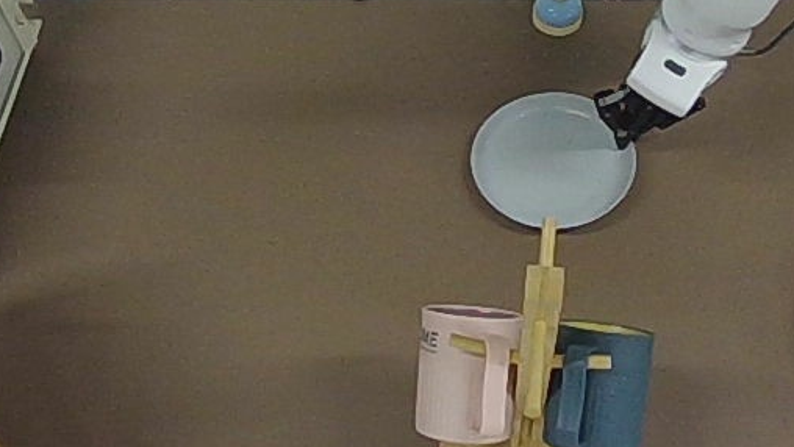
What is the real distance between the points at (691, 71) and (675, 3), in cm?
6.4
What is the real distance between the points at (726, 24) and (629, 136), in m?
0.244
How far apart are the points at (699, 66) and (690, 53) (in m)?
0.015
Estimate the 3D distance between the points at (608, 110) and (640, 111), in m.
0.038
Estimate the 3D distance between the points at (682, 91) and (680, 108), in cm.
1.6
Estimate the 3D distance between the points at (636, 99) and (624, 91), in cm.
1.6
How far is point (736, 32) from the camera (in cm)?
86.5
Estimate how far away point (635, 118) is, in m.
1.031
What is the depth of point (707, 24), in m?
0.861
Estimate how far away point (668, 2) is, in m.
0.897
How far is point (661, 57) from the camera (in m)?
0.893
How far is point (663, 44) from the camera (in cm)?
89.7
